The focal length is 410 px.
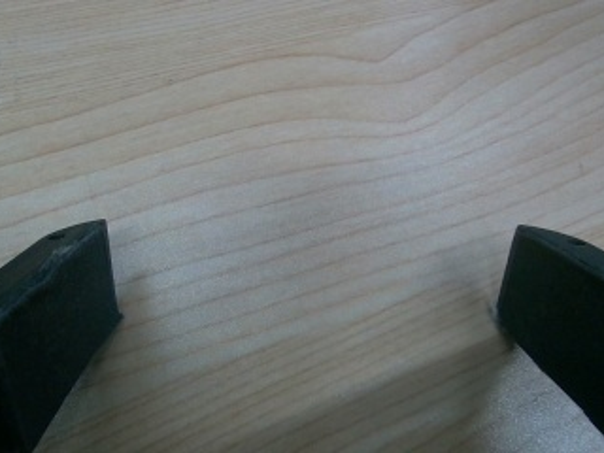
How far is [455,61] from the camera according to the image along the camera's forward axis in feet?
0.450

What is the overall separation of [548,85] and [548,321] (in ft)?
0.294

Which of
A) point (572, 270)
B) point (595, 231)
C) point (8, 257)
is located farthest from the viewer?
point (595, 231)

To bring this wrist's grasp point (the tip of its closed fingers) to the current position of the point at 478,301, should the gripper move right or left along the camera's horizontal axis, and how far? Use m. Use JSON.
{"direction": "right", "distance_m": 0.043}

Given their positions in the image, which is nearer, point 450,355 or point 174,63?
point 450,355

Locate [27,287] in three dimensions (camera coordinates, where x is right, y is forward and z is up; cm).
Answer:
(-4.2, 5.9, -0.9)

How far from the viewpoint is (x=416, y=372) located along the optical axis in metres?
0.096

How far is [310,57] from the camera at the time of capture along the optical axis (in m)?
0.133

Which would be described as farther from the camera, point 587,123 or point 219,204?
point 587,123

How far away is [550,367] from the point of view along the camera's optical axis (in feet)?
0.264

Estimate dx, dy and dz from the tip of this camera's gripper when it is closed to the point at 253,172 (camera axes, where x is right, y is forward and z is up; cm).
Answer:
(-1.4, 0.1, 2.1)

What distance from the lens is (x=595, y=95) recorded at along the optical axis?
0.136 metres

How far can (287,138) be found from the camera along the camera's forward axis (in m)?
0.119

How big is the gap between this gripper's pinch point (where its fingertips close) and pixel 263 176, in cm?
2.3

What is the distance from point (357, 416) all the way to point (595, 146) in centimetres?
10.6

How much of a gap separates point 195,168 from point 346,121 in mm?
47

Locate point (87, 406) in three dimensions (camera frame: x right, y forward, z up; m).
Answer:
(-0.047, 0.086, -0.040)

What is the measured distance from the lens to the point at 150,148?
0.373ft

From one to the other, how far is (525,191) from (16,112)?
15.0cm

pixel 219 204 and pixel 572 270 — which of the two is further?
pixel 219 204

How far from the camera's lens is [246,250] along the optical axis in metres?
0.104

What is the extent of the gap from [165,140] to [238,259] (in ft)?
0.140

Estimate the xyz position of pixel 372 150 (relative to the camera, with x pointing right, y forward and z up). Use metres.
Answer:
(0.020, 0.120, 0.022)

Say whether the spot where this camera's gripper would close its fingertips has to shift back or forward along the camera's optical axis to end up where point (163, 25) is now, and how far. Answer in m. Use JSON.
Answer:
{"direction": "forward", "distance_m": 0.021}

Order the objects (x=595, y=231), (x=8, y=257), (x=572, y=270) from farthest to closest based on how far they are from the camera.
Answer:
(x=595, y=231) > (x=8, y=257) > (x=572, y=270)

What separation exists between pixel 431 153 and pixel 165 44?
0.091 metres

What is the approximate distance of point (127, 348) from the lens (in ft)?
0.300
